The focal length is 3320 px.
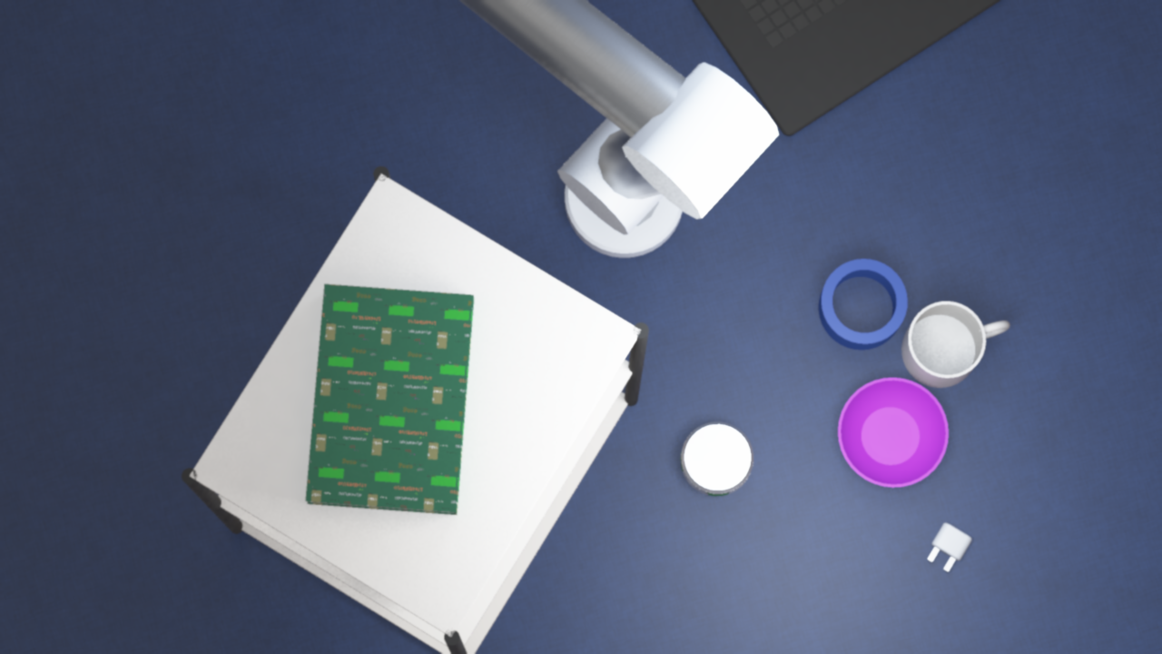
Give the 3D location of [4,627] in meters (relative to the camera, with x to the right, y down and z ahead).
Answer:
(-0.676, 0.352, 3.896)

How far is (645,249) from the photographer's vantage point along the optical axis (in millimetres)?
3942

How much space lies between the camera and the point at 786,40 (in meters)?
4.005

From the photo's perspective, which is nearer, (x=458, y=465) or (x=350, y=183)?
(x=458, y=465)

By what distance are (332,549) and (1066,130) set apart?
112.8cm

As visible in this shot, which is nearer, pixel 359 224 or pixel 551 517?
pixel 359 224

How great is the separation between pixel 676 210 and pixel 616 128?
22.4 cm

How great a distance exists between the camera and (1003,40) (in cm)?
401.9

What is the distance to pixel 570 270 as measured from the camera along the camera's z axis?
397.0 centimetres

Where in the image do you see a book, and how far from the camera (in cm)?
(389, 399), 340.8 cm

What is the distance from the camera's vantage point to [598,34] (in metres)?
3.408

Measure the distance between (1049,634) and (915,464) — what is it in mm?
253

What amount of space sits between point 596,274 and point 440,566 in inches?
26.02

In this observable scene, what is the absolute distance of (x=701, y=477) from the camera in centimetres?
389.5

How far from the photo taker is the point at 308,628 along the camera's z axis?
12.789ft

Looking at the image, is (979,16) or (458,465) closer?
(458,465)

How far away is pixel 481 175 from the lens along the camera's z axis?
13.085 feet

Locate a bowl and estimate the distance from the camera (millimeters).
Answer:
(892,432), 3936 millimeters

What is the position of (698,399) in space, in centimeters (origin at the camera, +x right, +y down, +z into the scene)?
(14.0, 8.6, 394.5)
